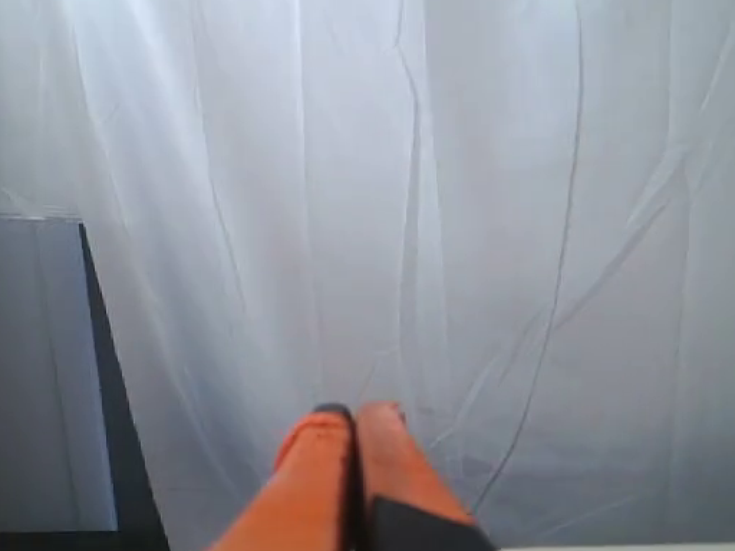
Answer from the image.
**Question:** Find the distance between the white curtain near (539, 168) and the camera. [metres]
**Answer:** 0.774 metres, roughly.

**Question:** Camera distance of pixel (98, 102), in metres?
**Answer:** It's 0.755 metres away.

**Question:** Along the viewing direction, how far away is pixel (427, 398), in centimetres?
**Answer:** About 85.7 centimetres.

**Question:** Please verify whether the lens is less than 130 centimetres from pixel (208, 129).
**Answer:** Yes

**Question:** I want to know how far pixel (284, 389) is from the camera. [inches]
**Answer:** Estimated at 33.5 inches.

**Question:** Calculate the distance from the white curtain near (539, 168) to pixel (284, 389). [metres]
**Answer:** Around 0.391 metres.

